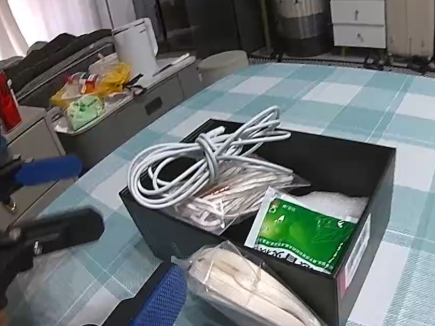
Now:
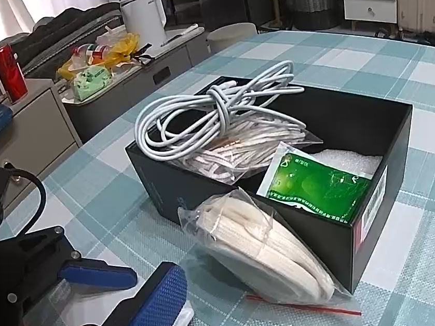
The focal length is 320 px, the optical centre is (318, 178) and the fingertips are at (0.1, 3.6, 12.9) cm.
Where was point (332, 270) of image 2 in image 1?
[319, 314]
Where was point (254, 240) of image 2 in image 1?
[243, 290]
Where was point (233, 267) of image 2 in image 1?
[225, 311]
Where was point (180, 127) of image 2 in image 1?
[171, 175]
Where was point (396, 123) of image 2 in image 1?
[381, 165]
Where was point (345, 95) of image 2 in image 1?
[330, 139]
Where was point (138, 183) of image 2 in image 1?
[132, 223]
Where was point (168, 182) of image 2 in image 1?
[161, 228]
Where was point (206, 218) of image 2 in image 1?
[198, 269]
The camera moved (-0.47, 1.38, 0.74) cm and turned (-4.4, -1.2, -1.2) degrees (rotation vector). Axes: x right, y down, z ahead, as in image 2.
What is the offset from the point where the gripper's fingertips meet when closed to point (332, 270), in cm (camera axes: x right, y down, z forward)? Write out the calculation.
In image 1: (319, 314)
Lens distortion: too large to triangulate
Estimated depth ≈ 17.1 cm
Right of the camera ≈ 0.8 cm
Down from the camera ≈ 5.1 cm
Offset = (right, down, depth) - fingertips = (0.8, 5.1, 17.1) - (0.1, 3.6, 12.9) = (0.7, 1.5, 4.2) cm
Between the fingers? no
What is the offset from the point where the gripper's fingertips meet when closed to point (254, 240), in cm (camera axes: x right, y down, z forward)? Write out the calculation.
In image 1: (243, 290)
Lens distortion: too large to triangulate
Estimated depth ≈ 14.2 cm
Right of the camera ≈ -2.9 cm
Down from the camera ≈ 2.9 cm
Offset = (right, down, depth) - fingertips = (-2.9, 2.9, 14.2) - (0.1, 3.6, 12.9) = (-3.0, -0.7, 1.3) cm
Between the fingers? maybe
